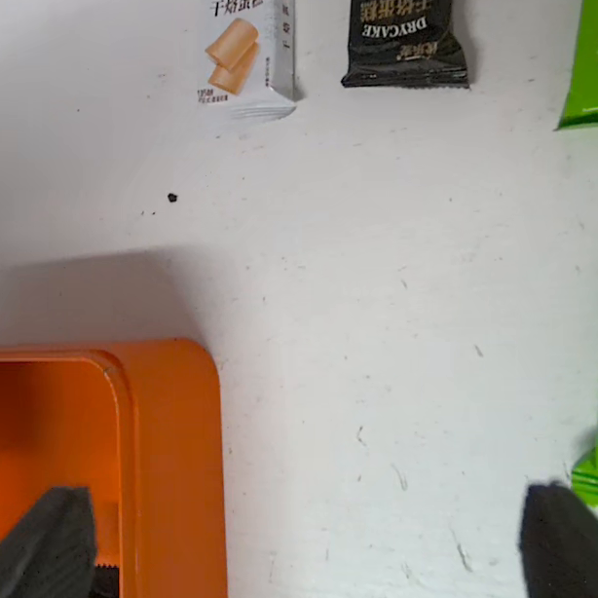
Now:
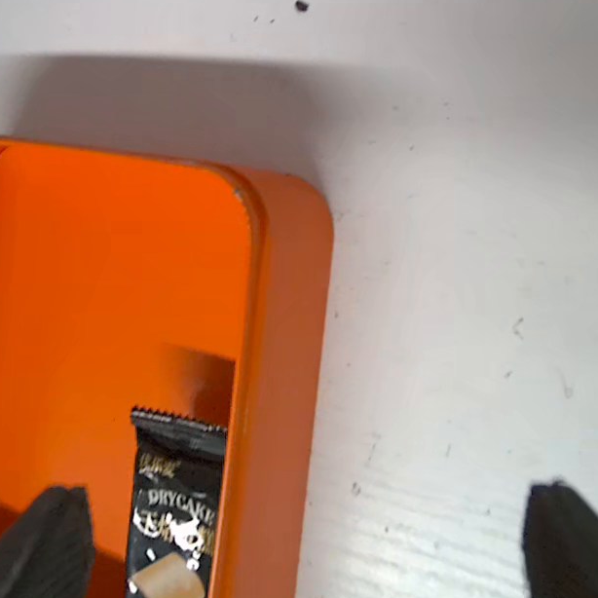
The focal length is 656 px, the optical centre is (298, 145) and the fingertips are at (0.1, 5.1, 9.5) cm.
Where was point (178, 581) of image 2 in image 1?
out of view
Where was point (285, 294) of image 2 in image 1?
[163, 445]
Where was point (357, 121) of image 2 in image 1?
[223, 284]
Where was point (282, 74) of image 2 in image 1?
[166, 255]
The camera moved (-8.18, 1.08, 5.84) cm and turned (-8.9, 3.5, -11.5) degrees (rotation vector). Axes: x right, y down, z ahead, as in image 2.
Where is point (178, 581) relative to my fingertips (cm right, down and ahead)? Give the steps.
Match in image 1: out of view, so can't triangulate
Depth by eye ≈ 22.3 cm
Right of the camera ≈ -4.1 cm
Down from the camera ≈ 13.9 cm
Offset = (right, down, depth) - fingertips = (-4.1, 13.9, 22.3) - (0.1, 5.1, 9.5) = (-4.2, 8.8, 12.8) cm
Would closing now pinch that exact spot? no
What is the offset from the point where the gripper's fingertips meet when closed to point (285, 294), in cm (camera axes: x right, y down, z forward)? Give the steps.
Match in image 1: (163, 445)
Lens distortion: small
Corrected for the turn = (163, 445) rotated by (8.9, -3.5, 11.5) degrees = (84, 299)
Disparity in x = 84 - 285 = -201 px
Pixels from centre = 84 - 298 = -214 px
Depth = (focal length × move right - pixels from centre × move ahead) / disparity = (656 × (-8.18) - (-214) × 5.84) / (-201) = (-5366.08 - (-1249.76)) / (-201) = -4116.32 / (-201) = 20.5 cm
Right of the camera ≈ -0.4 cm
Down from the camera ≈ 4.3 cm
Offset = (right, down, depth) - fingertips = (-0.4, 4.3, 20.5) - (0.1, 5.1, 9.5) = (-0.5, -0.8, 11.0) cm
Would closing now pinch that exact spot? no
